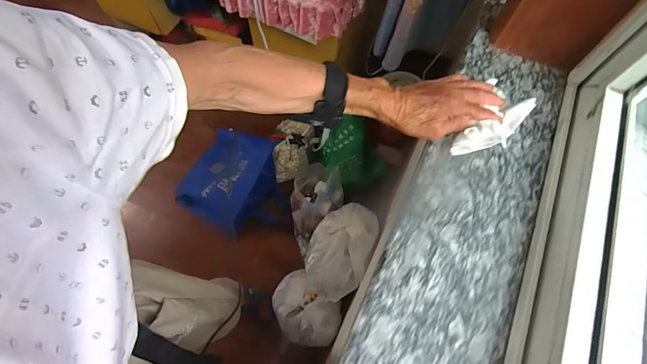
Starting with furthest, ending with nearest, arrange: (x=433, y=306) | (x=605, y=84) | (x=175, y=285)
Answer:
(x=175, y=285) → (x=605, y=84) → (x=433, y=306)

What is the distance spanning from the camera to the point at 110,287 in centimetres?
26.4

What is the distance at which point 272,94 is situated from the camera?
0.343 meters

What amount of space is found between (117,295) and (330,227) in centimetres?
79.6

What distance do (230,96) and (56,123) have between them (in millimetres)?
156

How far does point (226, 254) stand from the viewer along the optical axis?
1309mm

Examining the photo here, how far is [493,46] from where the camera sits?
1.540 ft

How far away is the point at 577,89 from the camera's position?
1.401 ft

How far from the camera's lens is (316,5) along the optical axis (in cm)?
81.1

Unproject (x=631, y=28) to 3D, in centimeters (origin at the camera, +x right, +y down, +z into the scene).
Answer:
(33.3, -16.6, 35.8)

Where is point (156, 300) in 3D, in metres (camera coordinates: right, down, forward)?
(-0.222, 0.157, 0.439)

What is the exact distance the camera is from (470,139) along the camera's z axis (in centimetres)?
38.7

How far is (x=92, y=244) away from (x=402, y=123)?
32.4 cm

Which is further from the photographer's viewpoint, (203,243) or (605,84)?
(203,243)

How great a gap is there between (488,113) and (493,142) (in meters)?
0.045

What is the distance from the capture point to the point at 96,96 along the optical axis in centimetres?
21.0

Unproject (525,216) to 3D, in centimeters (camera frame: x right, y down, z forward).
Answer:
(22.7, 3.9, 37.2)

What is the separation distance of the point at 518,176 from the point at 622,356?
9.30 inches

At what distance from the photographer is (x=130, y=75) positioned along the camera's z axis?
0.229 metres

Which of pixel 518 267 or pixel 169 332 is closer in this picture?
pixel 518 267

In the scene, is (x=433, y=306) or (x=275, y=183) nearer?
(x=433, y=306)

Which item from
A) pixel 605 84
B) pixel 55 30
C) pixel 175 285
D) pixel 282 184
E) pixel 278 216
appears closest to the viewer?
pixel 55 30

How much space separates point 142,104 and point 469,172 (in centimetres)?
34.3
